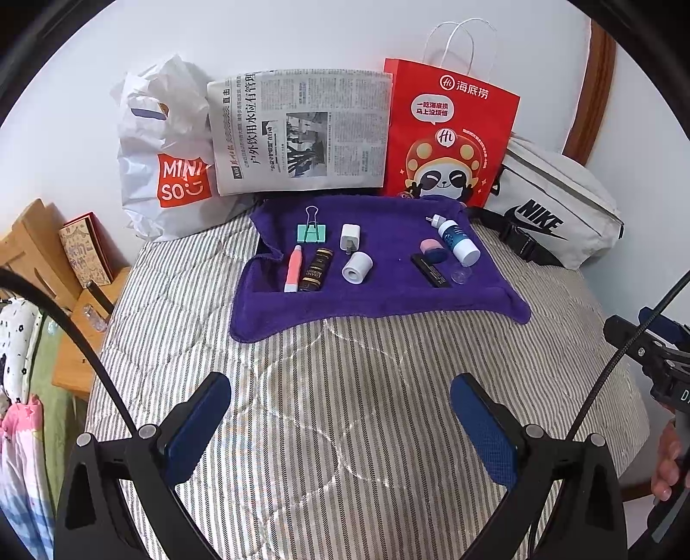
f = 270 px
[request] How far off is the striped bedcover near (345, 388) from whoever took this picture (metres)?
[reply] 0.260
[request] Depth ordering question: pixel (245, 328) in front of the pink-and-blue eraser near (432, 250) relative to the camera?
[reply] yep
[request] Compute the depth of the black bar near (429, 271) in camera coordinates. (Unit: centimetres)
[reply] 34.7
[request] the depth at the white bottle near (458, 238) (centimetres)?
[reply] 36.5
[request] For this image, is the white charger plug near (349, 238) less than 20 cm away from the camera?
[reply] nope
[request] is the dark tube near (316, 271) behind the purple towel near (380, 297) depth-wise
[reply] yep
